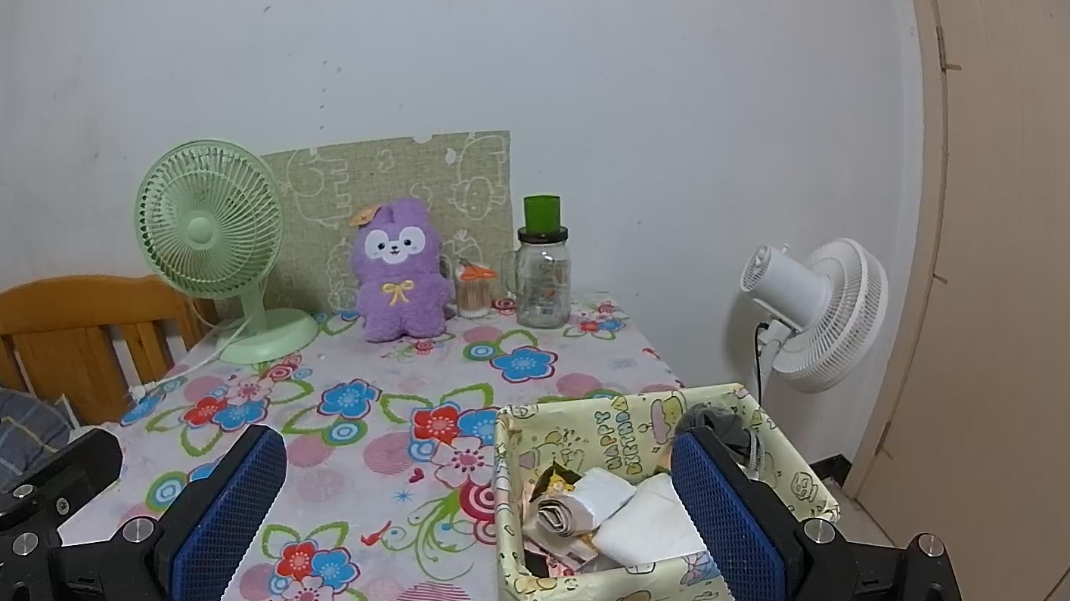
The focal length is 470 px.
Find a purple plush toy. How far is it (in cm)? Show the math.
Location: (395, 258)
Edge pixels: (357, 275), (439, 264)
Apparent size = sqrt((439 - 357)^2 + (275 - 264)^2) = 83 px
Real size ≈ 12.2 cm
Distance from the camera = focal length * real size / apparent size = 470 * 12.2 / 83 = 69.1 cm
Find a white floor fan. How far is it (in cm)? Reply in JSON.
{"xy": [827, 302], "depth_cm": 62.7}
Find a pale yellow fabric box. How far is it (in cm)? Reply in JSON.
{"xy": [668, 599], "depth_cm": 18.3}
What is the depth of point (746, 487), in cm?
7.7
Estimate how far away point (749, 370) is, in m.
0.905
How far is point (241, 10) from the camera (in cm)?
60.4
